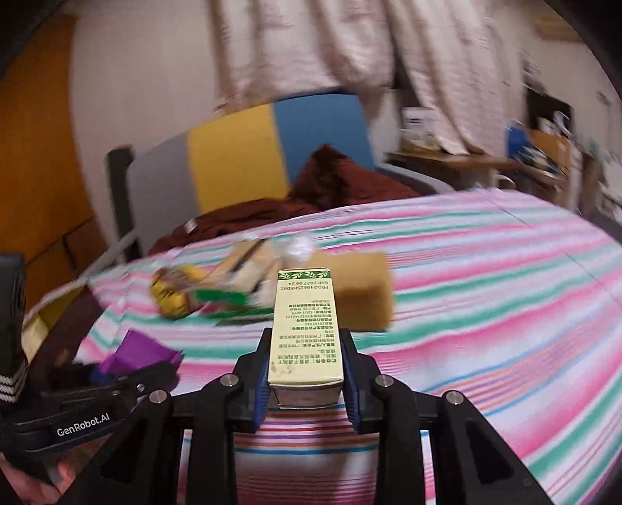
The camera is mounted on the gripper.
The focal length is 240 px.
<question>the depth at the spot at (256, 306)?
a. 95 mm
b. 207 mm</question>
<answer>b. 207 mm</answer>
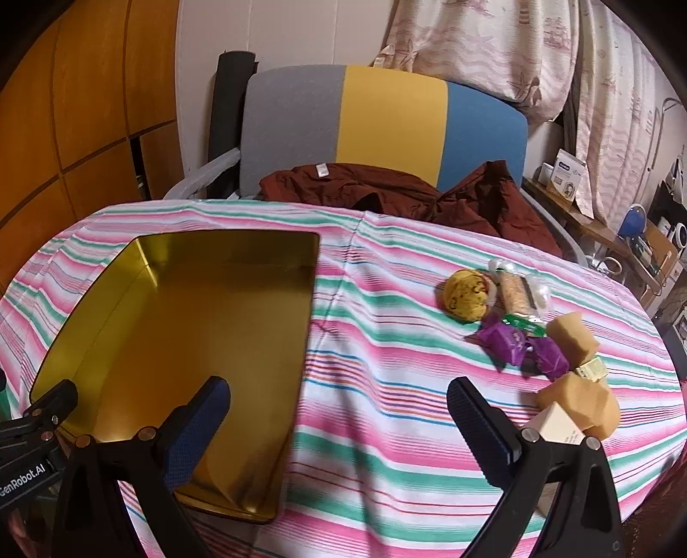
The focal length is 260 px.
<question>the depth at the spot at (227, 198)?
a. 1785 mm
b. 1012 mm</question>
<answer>b. 1012 mm</answer>
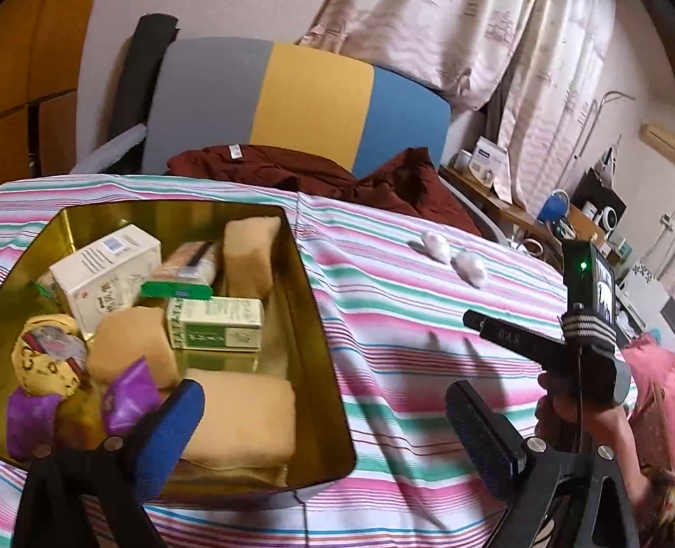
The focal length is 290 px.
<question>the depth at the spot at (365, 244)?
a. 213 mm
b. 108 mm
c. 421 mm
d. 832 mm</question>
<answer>c. 421 mm</answer>
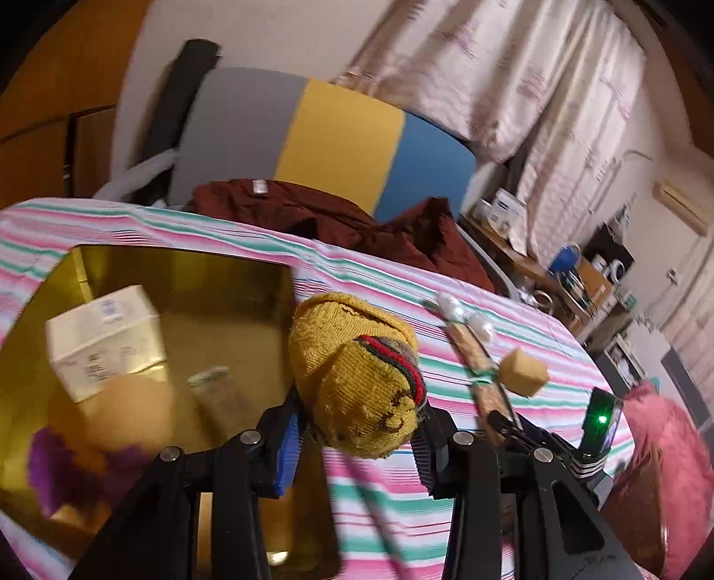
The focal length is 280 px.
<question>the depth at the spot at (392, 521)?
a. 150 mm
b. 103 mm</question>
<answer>a. 150 mm</answer>
